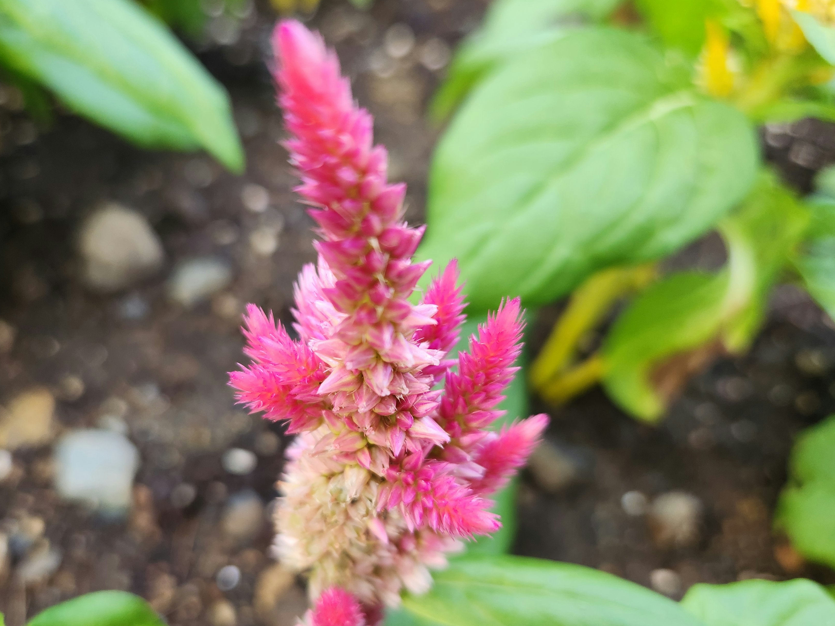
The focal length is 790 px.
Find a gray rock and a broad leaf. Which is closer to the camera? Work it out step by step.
Gray rock: pixel (96, 469), depth ≈ 20.0 cm
Broad leaf: pixel (564, 609), depth ≈ 13.1 cm
Comparison: 13.1 < 20.0
Closer to the camera: broad leaf
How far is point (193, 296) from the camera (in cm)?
24.4
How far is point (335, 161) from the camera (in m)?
0.089
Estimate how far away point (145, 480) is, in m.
0.206
